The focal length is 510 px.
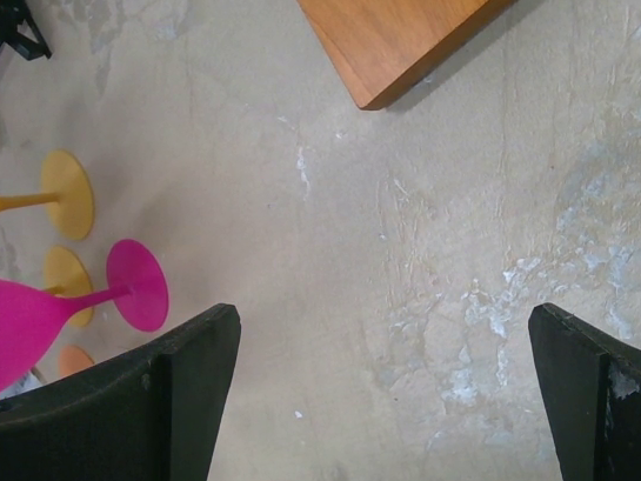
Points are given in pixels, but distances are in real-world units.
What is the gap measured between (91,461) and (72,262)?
1.405ft

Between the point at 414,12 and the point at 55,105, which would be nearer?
the point at 414,12

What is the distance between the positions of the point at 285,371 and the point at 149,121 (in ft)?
0.633

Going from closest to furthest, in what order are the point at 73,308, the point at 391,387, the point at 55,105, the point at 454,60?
1. the point at 454,60
2. the point at 391,387
3. the point at 73,308
4. the point at 55,105

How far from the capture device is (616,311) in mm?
205

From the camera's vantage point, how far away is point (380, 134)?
261 mm

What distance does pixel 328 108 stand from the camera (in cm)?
27.8

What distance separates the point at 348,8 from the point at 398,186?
86mm

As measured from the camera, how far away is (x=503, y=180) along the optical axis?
226 mm

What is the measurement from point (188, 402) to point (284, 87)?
0.705 ft

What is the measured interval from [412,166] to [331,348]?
0.406 feet

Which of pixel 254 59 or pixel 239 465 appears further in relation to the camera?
pixel 239 465

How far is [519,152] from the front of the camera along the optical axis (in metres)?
0.220

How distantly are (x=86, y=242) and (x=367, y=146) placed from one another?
29.0 centimetres

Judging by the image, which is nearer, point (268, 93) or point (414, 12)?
point (414, 12)

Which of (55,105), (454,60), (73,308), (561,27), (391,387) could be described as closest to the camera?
(561,27)

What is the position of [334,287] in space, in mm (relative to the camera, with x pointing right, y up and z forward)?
(9, -28, 299)

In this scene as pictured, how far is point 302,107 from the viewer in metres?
0.288

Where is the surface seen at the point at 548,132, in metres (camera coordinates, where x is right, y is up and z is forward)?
(0.098, 0.047, 0.210)

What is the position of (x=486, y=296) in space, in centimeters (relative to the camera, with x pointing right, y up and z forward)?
(8.1, -2.8, 24.2)

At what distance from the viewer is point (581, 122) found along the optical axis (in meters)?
0.201

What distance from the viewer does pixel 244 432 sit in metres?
0.378

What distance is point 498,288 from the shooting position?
237 mm
